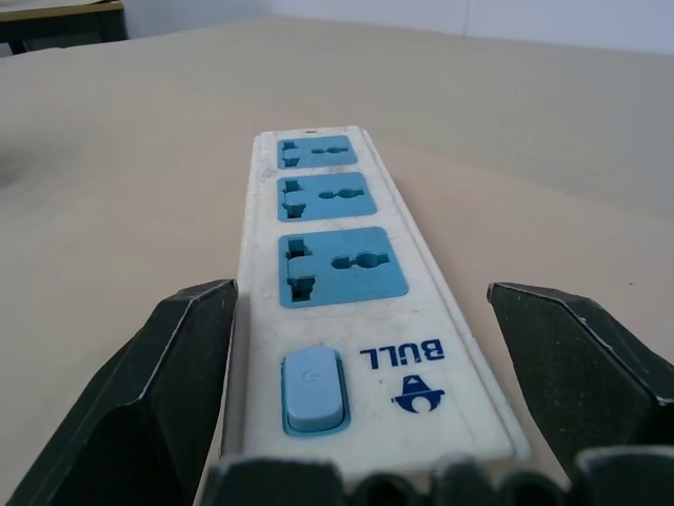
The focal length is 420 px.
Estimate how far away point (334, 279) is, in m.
0.11
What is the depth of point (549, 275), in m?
0.16
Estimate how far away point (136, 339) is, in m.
0.07
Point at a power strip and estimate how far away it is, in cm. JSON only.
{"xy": [359, 369], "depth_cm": 8.9}
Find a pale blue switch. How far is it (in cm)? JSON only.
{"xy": [314, 408], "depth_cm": 7.8}
